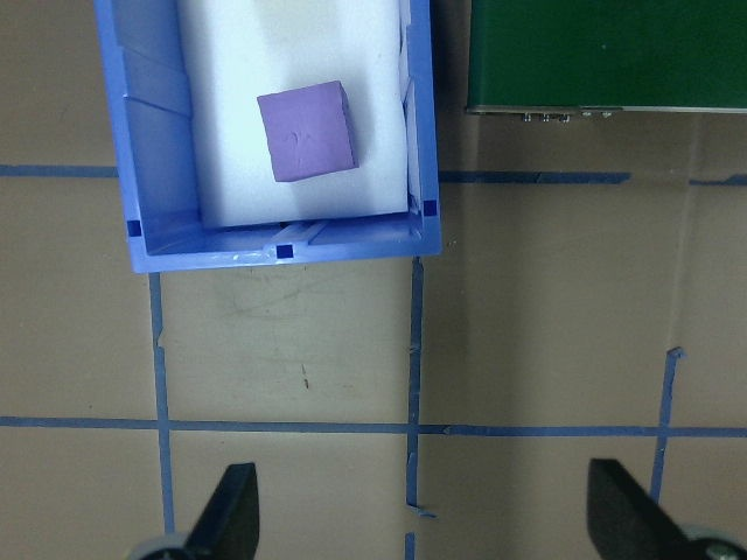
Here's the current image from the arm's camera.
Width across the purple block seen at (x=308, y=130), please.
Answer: Approximately 6.4 cm.
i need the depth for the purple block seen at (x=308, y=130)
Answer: Its depth is about 40.2 cm.
